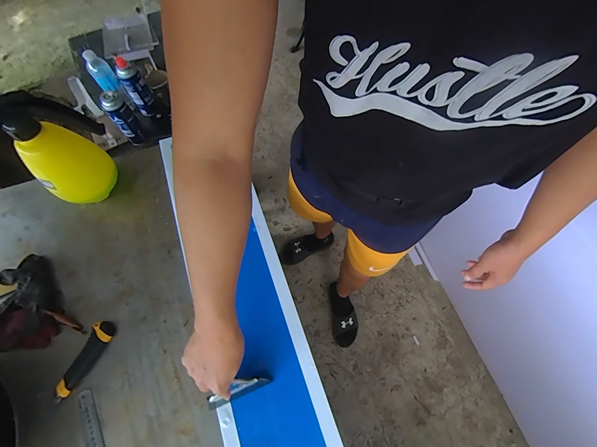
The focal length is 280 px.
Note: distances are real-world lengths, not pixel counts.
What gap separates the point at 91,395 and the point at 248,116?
60.8cm

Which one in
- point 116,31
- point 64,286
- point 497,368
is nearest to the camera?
point 64,286

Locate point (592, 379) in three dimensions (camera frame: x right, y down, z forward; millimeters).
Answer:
(1055, 560, 1001)

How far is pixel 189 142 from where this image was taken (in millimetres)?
267

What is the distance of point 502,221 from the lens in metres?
1.327

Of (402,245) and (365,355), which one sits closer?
(402,245)

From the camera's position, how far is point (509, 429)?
3.655 feet

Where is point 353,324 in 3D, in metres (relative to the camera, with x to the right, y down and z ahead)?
(0.244, 0.448, 1.229)

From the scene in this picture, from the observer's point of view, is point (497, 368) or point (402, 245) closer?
point (402, 245)

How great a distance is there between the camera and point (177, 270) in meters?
0.614

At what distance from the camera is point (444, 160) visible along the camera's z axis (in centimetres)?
31.3

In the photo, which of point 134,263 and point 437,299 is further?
point 437,299

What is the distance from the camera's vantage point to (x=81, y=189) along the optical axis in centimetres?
60.5

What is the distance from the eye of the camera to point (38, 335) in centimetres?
56.1

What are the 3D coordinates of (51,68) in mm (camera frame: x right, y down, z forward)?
(-1795, -1129, 2029)

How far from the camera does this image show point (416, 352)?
1.218 meters

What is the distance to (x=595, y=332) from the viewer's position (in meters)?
1.067

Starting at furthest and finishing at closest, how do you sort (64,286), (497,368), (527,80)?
1. (497,368)
2. (64,286)
3. (527,80)

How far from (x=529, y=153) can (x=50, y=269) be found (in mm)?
855

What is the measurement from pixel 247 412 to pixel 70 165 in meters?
0.600

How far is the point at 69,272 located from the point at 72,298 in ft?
0.187

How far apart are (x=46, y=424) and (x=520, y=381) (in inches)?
59.62

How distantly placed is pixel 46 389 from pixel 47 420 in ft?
0.175
